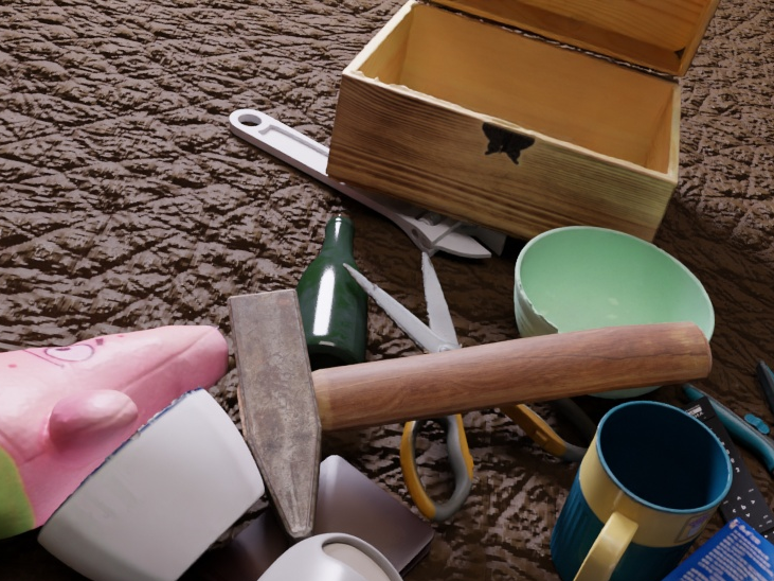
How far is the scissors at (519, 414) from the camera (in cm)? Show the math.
Edge pixels: (348, 264), (459, 509)
Physical size across the line of sight ≈ 18.1 cm
Apparent size = √((459 − 348)² + (509 − 264)²) = 269 px
Focal length ≈ 970 px
Distance = focal length × physical size / apparent size = 970 × 18.1 / 269 = 65.3 cm
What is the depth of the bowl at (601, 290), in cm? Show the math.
Edge pixels: (513, 295), (710, 300)
Physical size across the line of sight ≈ 14.8 cm
Apparent size = √((710 − 513)² + (300 − 295)²) = 197 px
Distance = focal length × physical size / apparent size = 970 × 14.8 / 197 = 72.9 cm
